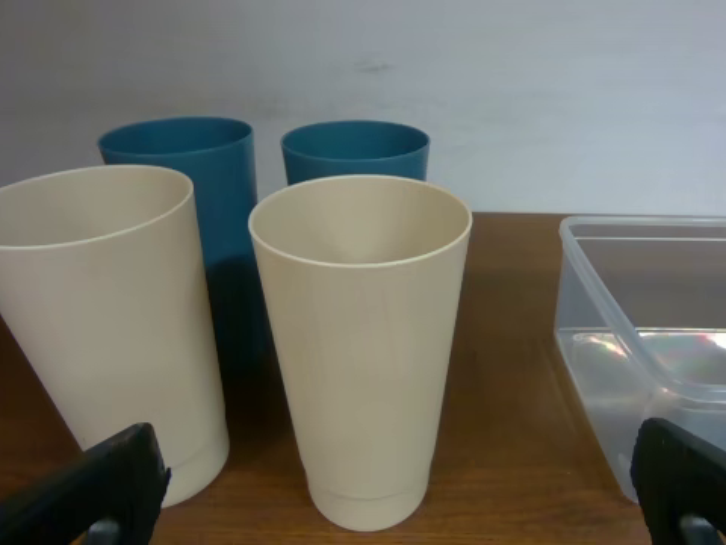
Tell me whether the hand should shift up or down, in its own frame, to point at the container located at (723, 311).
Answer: down
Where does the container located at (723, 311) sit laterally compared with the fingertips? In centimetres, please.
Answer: 26.8 right
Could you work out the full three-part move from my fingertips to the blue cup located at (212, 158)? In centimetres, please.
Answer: 10.8 left, 0.9 up, 20.7 forward
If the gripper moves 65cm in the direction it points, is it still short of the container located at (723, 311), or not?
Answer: Nope.
